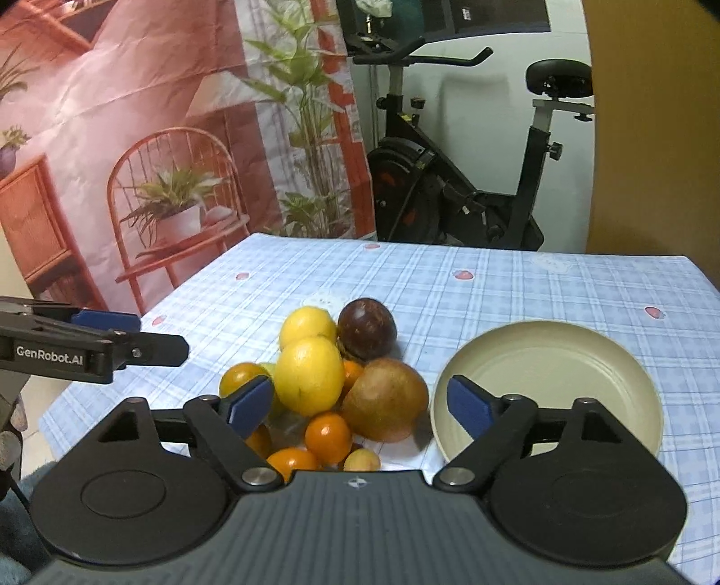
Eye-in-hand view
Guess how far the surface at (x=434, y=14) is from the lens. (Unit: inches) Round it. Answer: 42 inches.
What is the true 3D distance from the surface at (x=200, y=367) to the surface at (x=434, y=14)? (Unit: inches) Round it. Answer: 63 inches.
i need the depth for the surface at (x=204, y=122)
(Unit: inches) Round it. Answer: 31 inches.
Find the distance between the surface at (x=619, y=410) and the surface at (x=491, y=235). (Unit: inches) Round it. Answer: 37 inches.
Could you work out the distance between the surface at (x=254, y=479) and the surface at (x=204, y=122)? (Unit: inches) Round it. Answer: 39 inches.
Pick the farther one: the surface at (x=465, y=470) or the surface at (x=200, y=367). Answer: The surface at (x=200, y=367).
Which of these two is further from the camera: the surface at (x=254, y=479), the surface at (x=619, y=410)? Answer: The surface at (x=619, y=410).
